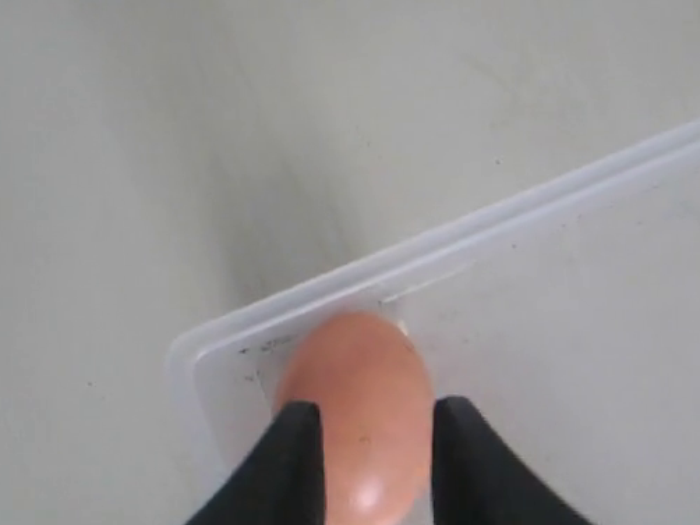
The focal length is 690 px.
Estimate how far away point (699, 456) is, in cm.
20.7
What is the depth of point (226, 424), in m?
0.21
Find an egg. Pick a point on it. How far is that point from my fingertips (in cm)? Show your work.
Where the fingertips would meet: pixel (376, 455), depth ~ 12.0 cm
Egg: pixel (356, 366), depth ~ 16.4 cm
Ahead = object depth - fingertip depth = 16.4 - 12.0 = 4.4 cm
Right of the fingertips ~ -0.4 cm
Down from the fingertips ~ -0.9 cm
Distance = sqrt(ahead**2 + right**2 + down**2) = sqrt(4.4**2 + (-0.4)**2 + (-0.9)**2) = 4.5 cm
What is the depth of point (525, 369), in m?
0.21
